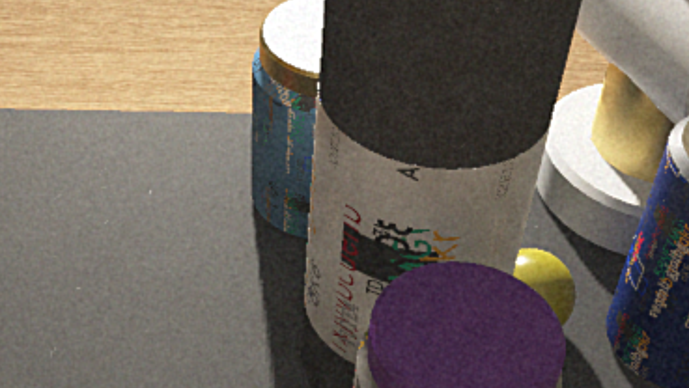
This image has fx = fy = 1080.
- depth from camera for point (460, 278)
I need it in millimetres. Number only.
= 338
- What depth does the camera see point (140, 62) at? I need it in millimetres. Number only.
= 2164
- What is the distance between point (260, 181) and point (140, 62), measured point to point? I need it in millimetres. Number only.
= 1678
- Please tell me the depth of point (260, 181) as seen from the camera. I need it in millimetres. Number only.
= 548
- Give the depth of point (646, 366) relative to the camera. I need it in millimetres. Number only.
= 495
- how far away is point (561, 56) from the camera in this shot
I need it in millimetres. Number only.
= 361
